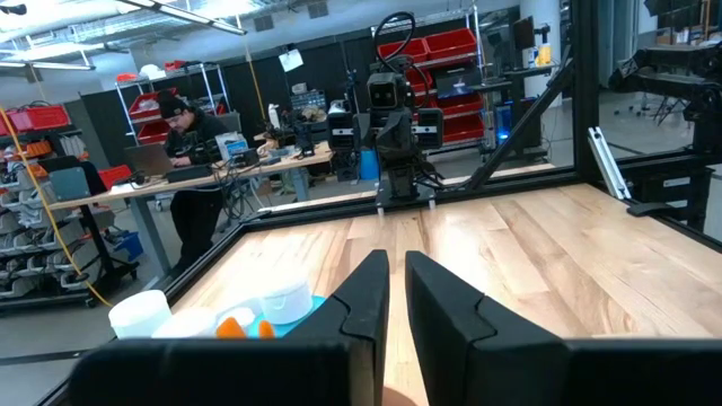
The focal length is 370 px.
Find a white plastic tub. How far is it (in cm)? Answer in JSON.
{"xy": [139, 315], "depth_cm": 19.3}
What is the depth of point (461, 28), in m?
4.022
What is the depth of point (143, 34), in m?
4.582
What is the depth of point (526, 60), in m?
3.611
